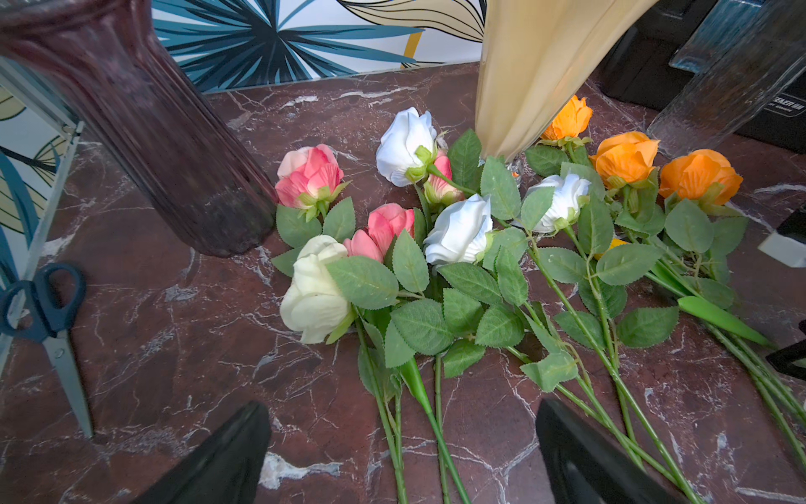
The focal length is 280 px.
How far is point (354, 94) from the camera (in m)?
0.428
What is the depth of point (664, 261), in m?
0.317
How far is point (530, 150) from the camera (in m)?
0.395
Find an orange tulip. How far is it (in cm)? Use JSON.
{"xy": [703, 169], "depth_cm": 34.0}
